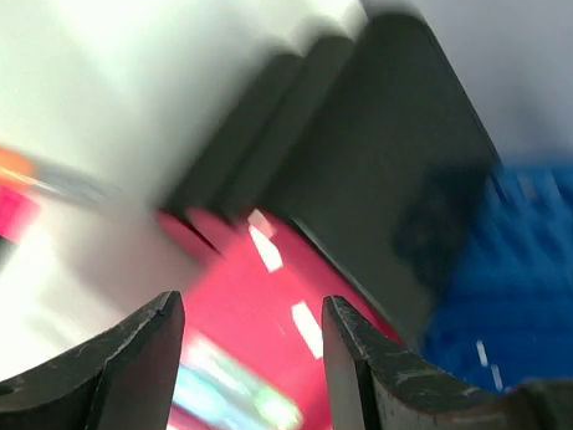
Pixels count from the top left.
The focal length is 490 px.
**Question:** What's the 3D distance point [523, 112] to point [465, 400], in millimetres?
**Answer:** 537 millimetres

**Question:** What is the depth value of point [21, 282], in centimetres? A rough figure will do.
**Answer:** 35 centimetres

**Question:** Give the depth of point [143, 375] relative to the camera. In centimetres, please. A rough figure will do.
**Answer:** 10 centimetres

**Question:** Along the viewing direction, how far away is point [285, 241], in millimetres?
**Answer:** 302 millimetres

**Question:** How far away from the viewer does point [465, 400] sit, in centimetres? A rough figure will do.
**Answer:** 7 centimetres

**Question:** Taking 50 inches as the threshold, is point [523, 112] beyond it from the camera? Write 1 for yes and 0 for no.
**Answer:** 0

